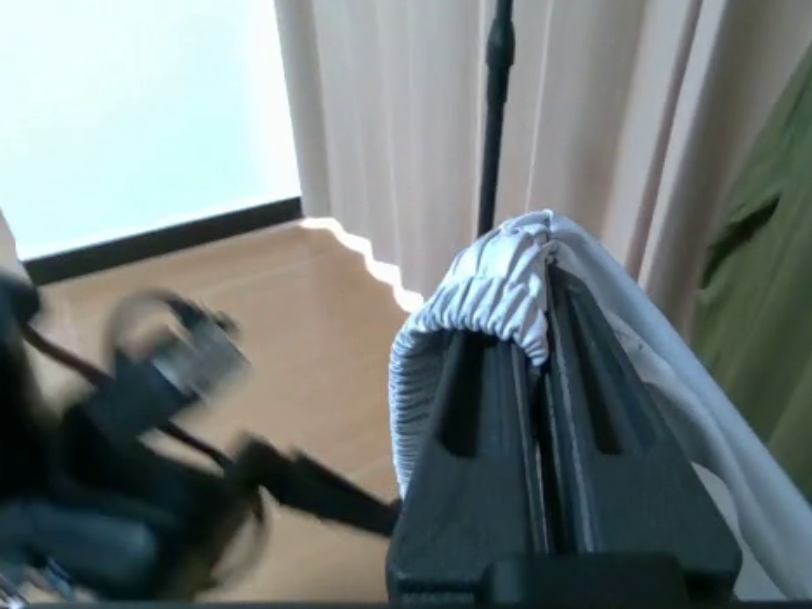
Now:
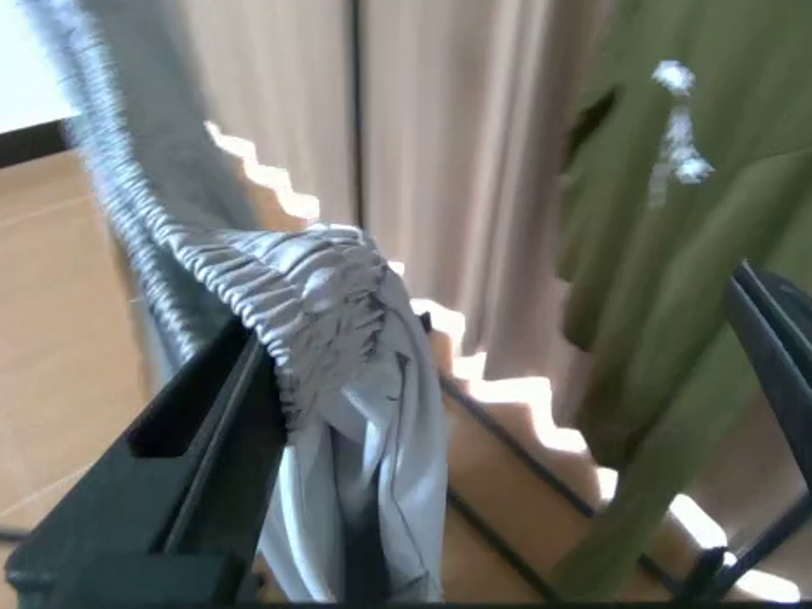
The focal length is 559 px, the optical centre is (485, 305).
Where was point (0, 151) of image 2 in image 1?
[148, 240]
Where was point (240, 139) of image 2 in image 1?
[358, 237]
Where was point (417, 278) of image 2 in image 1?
hidden
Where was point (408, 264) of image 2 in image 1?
hidden
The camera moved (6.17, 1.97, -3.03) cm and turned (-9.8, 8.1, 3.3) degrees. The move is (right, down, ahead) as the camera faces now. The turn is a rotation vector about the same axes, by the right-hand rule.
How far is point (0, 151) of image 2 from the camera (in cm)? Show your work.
Same point in image 1: (148, 240)
Lens distortion: too large to triangulate
Depth ≈ 152.2 cm
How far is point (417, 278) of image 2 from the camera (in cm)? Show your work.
Same point in image 1: hidden, so can't triangulate
Depth ≈ 111.4 cm
